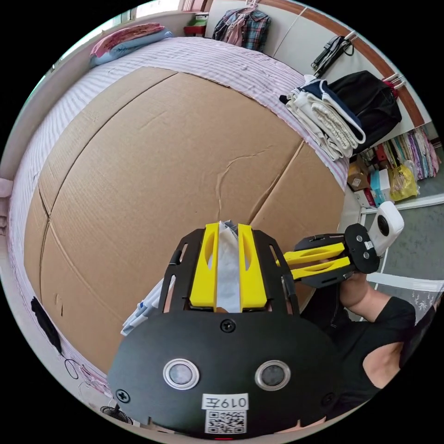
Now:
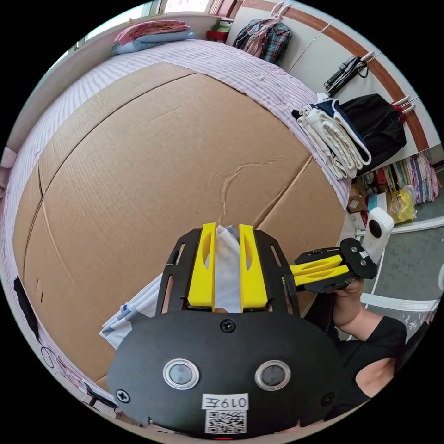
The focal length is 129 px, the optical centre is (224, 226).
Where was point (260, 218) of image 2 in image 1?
[255, 208]
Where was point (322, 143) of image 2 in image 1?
[314, 125]
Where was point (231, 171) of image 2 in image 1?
[223, 167]
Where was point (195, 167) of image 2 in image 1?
[188, 168]
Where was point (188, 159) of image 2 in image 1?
[180, 162]
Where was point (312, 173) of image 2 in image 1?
[305, 158]
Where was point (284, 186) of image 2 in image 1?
[277, 174]
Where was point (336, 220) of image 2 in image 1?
[334, 202]
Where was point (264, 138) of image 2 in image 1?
[253, 129]
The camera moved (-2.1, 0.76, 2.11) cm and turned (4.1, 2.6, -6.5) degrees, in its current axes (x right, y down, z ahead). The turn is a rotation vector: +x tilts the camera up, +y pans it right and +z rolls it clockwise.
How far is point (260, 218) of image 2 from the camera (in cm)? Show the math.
Same point in image 1: (255, 208)
Lens distortion: small
Corrected for the turn = (255, 208) rotated by (-4.1, -2.6, 6.5) degrees = (250, 221)
Disparity in x = 250 − 260 = -10 px
Pixels from centre = 250 − 224 = 26 px
Depth = (focal length × move right − pixels from centre × move ahead) ÷ disparity = (129 × (-2.1) − 26 × 2.11) ÷ (-10) = (-270.9 − 54.86) ÷ (-10) = -325.76 ÷ (-10) = 32.6 cm
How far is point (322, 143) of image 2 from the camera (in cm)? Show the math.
Same point in image 1: (314, 125)
Lens distortion: too large to triangulate
Depth by eye ≈ 44.4 cm
